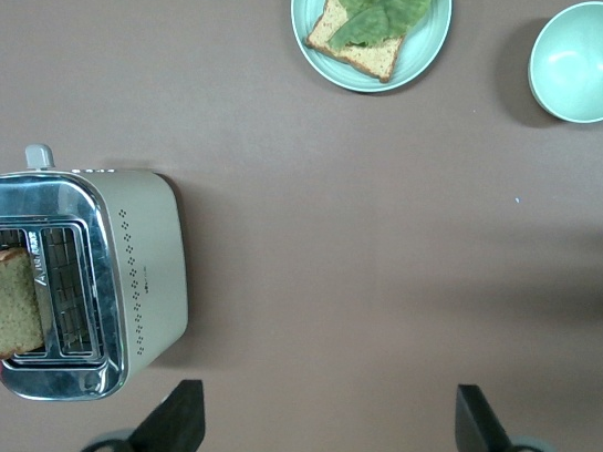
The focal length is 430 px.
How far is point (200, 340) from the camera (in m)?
0.638
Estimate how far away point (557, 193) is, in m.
0.577
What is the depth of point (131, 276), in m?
0.471
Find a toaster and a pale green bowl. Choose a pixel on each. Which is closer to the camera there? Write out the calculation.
Toaster: at (100, 232), depth ≈ 43.5 cm
Pale green bowl: at (589, 62), depth ≈ 53.5 cm
Comparison: 43.5 < 53.5
Closer: toaster
